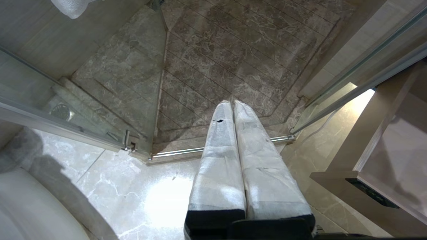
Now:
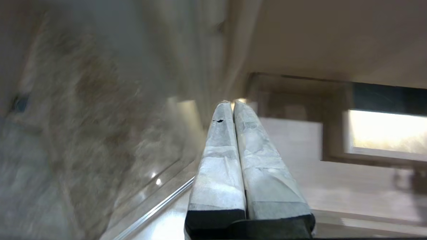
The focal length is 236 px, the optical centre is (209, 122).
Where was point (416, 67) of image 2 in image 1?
out of view
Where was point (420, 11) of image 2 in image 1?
out of view
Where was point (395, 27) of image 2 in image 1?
out of view
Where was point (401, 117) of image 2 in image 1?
out of view
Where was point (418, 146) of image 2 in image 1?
out of view
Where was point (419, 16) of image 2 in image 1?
out of view
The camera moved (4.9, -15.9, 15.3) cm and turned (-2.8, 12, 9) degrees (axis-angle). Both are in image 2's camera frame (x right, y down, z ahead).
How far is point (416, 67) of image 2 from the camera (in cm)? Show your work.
In image 1: out of view, so can't triangulate
Depth ≈ 47.1 cm
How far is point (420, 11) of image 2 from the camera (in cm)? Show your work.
In image 1: out of view, so can't triangulate
Depth ≈ 33.3 cm
